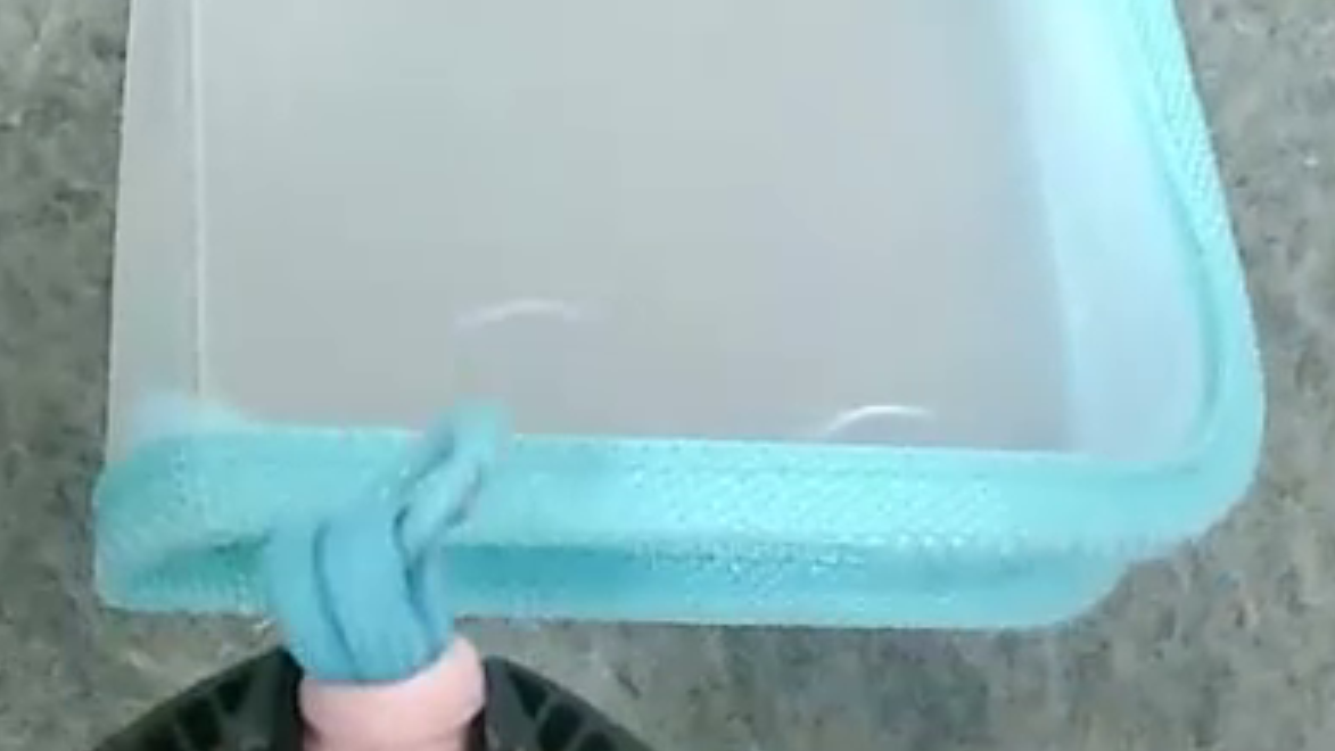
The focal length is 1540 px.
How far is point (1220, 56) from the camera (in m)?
0.253
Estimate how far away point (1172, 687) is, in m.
0.248
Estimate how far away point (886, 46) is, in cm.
24.4
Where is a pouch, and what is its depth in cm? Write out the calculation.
Position in the image: (626, 56)
Endpoints: (124, 134), (1206, 134)
Apparent span = 1206 - 124 = 1082 px
Real span ~ 15.8 cm
Distance = focal length * real span / apparent span = 1540 * 15.8 / 1082 = 22.5 cm
